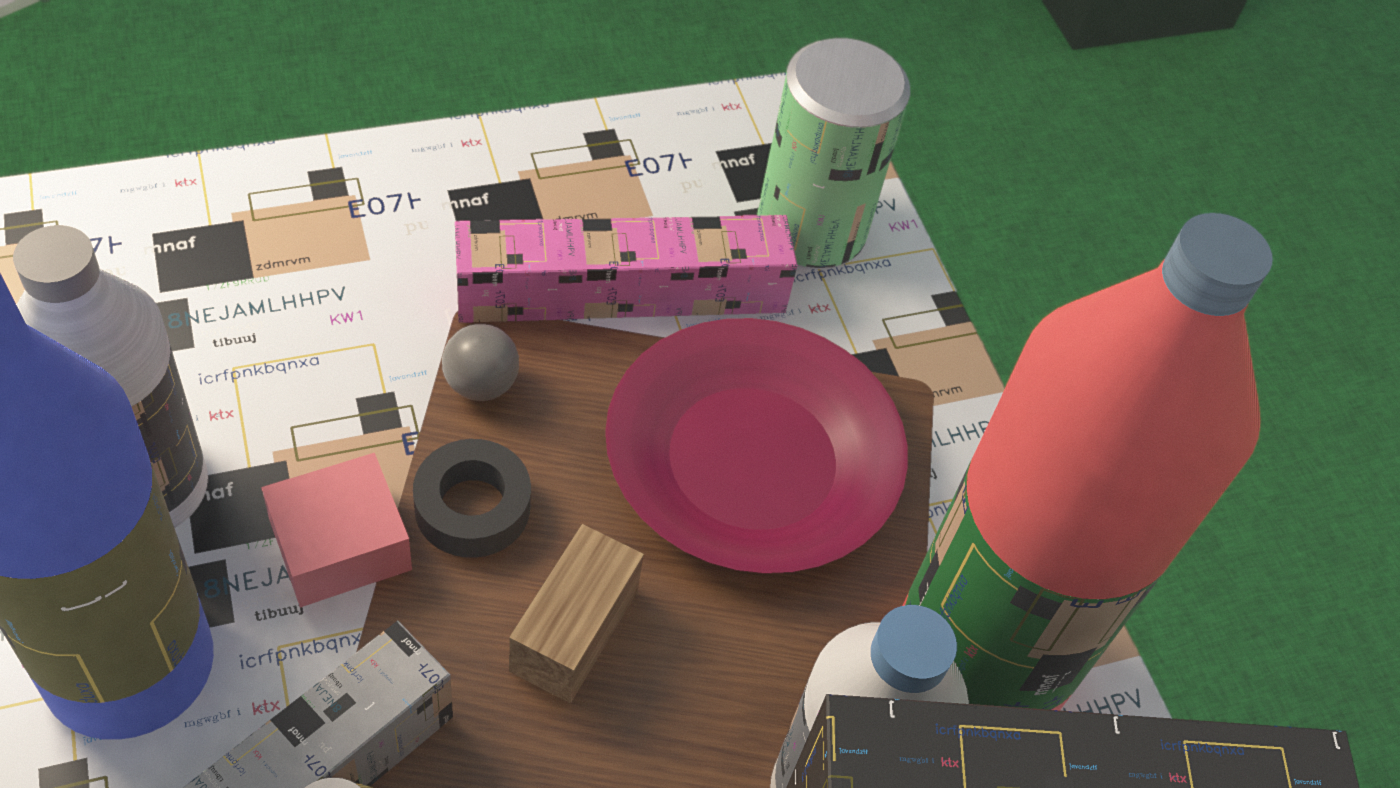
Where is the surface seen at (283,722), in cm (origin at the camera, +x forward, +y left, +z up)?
(62.4, 17.4, -13.8)

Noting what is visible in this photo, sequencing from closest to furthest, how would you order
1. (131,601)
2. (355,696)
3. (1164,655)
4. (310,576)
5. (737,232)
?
1. (131,601)
2. (355,696)
3. (310,576)
4. (737,232)
5. (1164,655)

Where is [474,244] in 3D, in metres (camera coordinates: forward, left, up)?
(0.792, 0.120, 0.079)

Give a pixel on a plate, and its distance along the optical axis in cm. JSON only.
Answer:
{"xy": [756, 445], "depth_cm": 78.4}

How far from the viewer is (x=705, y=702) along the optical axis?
701mm

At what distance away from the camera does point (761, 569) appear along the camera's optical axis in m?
0.721

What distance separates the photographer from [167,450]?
2.232 feet

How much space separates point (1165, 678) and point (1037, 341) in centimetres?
125.9

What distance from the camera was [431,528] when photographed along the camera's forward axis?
2.365 feet

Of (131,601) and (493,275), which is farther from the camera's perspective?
(493,275)

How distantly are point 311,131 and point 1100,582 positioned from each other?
65.56 inches

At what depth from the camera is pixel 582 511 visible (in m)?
0.754

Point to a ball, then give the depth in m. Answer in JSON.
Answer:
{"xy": [480, 362], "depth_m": 0.756}

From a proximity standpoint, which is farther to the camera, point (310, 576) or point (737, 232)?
point (737, 232)

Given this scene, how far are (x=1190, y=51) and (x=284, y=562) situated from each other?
197.1cm

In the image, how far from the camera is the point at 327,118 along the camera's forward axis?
204.2 centimetres

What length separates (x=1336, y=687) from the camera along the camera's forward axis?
1700 mm

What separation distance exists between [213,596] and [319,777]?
0.439 ft

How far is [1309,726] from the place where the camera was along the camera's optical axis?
1667mm
